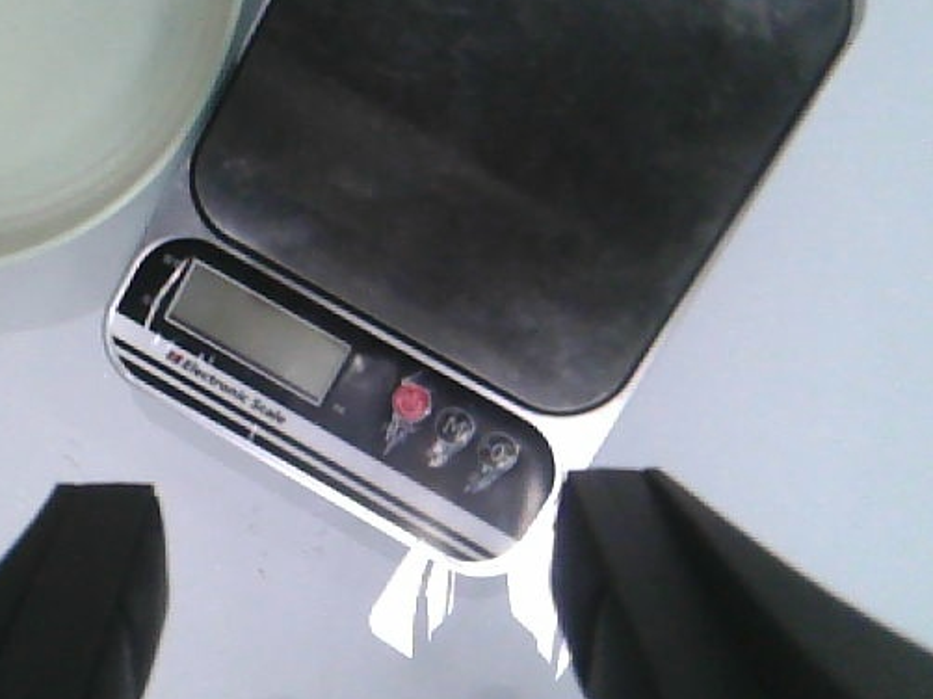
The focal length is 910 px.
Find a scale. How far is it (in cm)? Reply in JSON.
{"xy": [513, 93], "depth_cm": 24.3}
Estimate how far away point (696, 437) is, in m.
0.28
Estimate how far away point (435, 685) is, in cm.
29.5
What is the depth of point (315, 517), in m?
0.30
